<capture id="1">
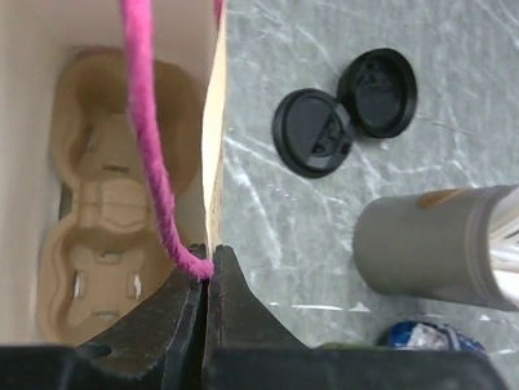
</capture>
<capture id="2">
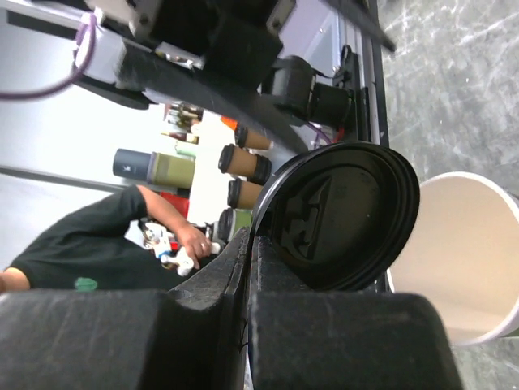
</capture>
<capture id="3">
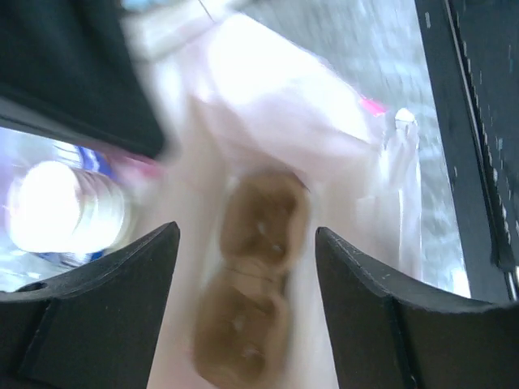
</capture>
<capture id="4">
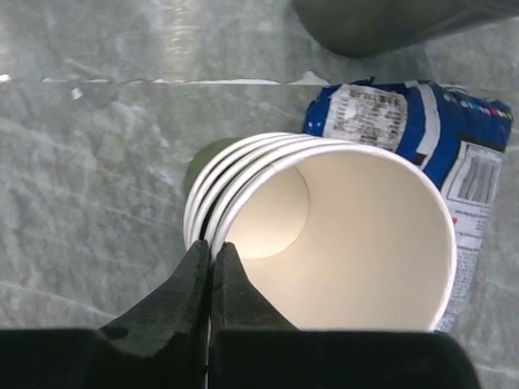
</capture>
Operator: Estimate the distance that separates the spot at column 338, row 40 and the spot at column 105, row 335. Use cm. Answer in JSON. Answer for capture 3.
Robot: {"value_cm": 41.4}
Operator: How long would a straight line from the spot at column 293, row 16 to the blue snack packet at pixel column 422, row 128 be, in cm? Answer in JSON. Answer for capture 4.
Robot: {"value_cm": 11.6}
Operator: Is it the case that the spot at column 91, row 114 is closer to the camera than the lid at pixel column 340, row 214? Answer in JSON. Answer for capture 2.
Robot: {"value": false}
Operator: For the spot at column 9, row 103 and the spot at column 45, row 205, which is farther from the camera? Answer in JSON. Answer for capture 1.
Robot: {"value": "spot at column 45, row 205"}
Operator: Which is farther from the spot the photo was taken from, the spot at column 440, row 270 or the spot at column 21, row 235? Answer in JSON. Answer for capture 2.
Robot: {"value": "spot at column 21, row 235"}
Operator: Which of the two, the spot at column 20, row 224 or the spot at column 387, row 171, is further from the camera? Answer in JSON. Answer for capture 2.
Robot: {"value": "spot at column 20, row 224"}
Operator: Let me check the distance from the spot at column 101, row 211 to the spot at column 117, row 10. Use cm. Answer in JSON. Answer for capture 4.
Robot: {"value_cm": 13.5}
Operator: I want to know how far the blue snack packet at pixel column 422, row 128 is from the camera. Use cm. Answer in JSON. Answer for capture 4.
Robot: {"value_cm": 28.4}
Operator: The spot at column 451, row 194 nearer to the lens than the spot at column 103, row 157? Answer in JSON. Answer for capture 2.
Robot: {"value": true}
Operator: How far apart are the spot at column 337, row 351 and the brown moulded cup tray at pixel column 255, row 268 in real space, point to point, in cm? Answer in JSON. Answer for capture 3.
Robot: {"value_cm": 21.2}
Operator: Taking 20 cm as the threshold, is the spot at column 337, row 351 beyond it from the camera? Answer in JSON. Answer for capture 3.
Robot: {"value": false}
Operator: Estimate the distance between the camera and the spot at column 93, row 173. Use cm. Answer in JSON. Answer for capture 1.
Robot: {"value_cm": 34.9}
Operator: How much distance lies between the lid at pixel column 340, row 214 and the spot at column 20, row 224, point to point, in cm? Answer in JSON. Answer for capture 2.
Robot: {"value_cm": 301.4}
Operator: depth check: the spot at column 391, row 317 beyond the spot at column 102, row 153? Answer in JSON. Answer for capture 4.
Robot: {"value": false}
